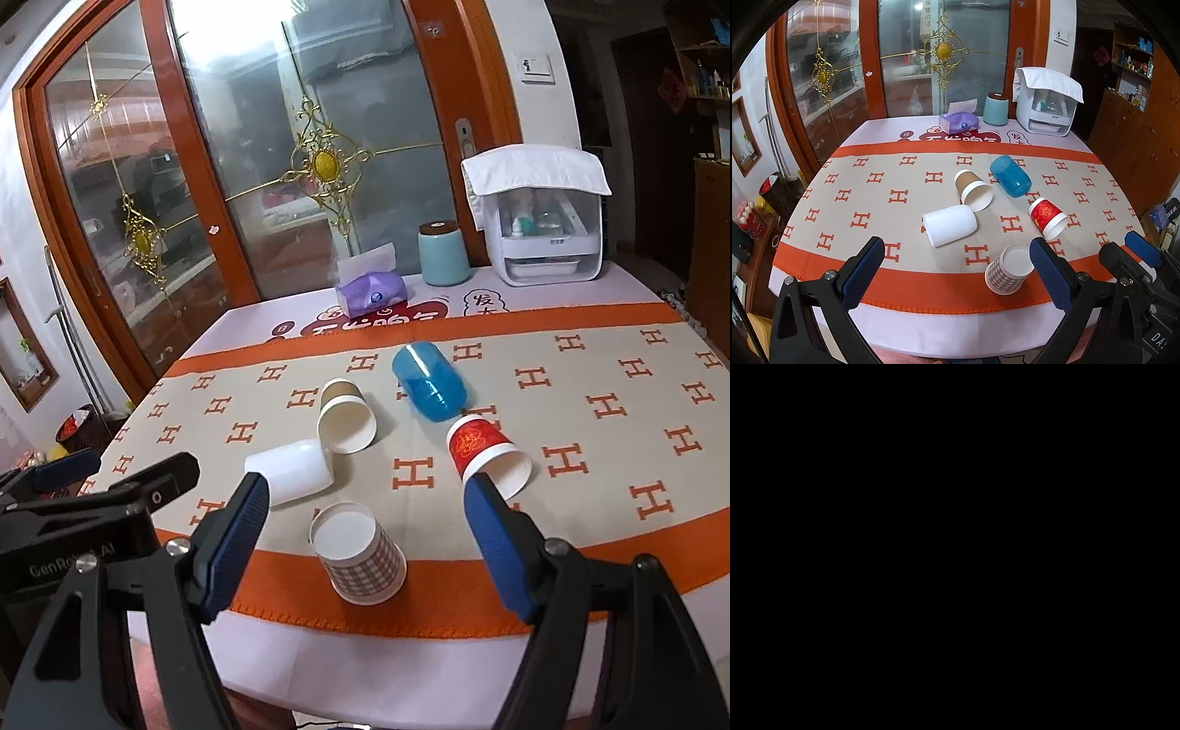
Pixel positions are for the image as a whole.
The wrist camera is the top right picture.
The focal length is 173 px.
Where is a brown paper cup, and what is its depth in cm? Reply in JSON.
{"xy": [972, 190], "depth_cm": 36.1}
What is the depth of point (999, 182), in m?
0.45
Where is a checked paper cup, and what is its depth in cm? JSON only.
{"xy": [1008, 270], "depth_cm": 21.2}
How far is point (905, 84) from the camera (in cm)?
70.1
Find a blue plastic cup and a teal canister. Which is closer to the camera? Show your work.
Blue plastic cup: pixel (1010, 176), depth ≈ 40.4 cm
Teal canister: pixel (995, 109), depth ≈ 66.0 cm
Depths: 40.4 < 66.0
Closer: blue plastic cup
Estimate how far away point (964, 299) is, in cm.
25.0
